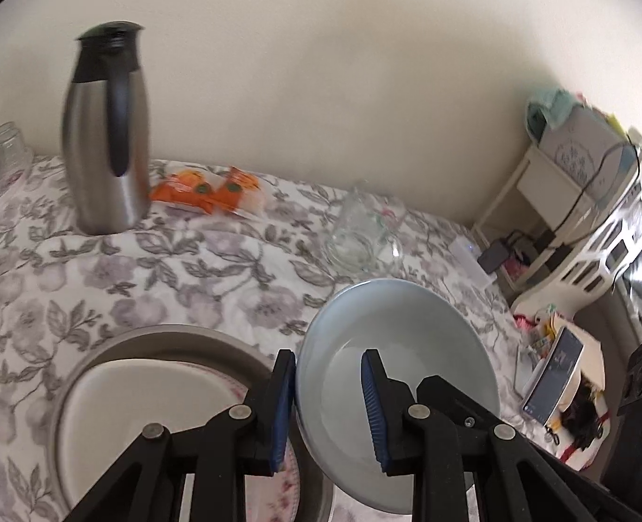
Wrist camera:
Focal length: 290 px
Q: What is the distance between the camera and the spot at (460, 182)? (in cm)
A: 61.2 cm.
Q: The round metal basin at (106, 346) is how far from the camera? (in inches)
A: 7.3 in.
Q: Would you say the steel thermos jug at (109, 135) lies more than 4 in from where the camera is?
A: Yes.
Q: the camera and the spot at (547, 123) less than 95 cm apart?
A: Yes.
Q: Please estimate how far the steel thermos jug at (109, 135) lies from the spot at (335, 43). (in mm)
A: 375 mm.
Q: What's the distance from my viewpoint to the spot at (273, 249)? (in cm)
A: 37.8 cm.
